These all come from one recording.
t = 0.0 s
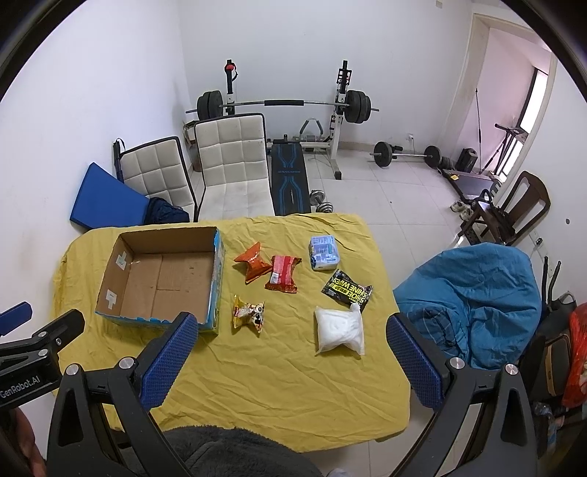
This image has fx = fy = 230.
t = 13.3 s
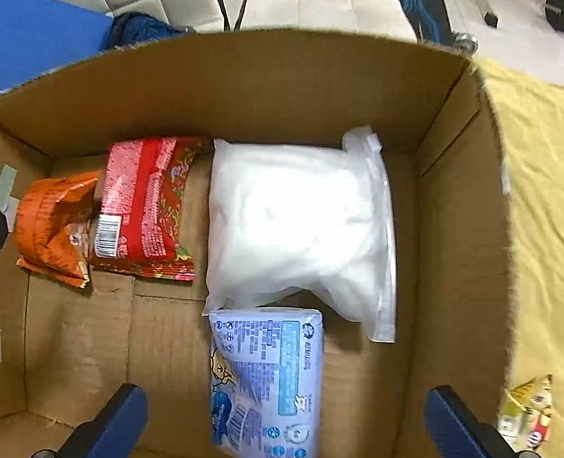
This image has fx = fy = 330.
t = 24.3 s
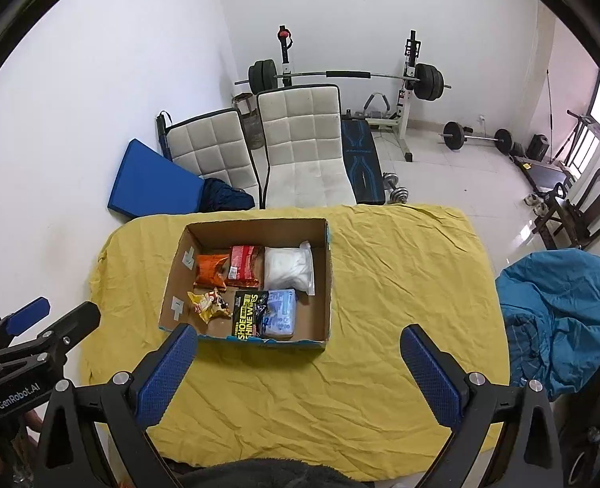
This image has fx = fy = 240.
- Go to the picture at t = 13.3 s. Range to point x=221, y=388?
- 17.8 centimeters.
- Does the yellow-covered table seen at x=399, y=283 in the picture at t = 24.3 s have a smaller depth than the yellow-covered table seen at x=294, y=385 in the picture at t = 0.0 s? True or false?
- False.
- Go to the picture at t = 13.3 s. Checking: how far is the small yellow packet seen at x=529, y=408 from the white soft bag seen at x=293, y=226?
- 18.6 centimeters.
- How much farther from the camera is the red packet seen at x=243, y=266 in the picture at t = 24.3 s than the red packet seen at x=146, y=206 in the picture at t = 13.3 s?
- 33.1 centimeters.
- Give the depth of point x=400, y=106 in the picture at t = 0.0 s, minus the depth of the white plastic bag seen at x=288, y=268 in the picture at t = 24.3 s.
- 135.8 centimeters.
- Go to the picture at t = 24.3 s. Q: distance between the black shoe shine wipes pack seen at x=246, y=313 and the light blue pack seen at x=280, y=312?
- 7.6 centimeters.
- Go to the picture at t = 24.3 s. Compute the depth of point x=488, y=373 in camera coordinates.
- 36.0 centimeters.
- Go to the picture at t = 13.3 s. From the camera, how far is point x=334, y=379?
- 19.3 centimeters.
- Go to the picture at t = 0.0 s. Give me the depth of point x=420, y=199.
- 191.0 centimeters.
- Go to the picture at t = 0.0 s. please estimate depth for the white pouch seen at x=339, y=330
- 45.9 centimeters.
